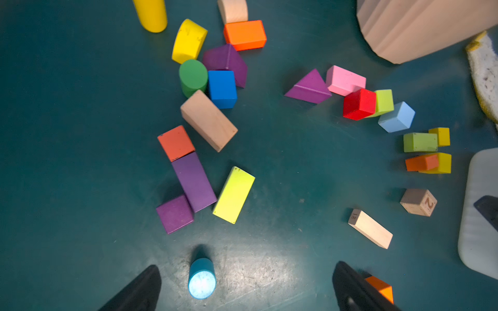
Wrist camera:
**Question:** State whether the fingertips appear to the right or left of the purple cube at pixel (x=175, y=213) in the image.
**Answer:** right

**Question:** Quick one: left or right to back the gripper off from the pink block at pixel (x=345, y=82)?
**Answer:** left

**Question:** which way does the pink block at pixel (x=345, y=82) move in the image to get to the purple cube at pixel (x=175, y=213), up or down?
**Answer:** down

